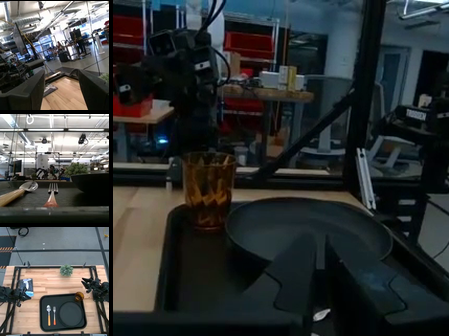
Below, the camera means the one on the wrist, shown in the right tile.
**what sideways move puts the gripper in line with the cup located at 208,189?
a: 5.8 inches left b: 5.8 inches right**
a

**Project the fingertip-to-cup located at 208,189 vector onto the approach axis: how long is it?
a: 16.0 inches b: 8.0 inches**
a

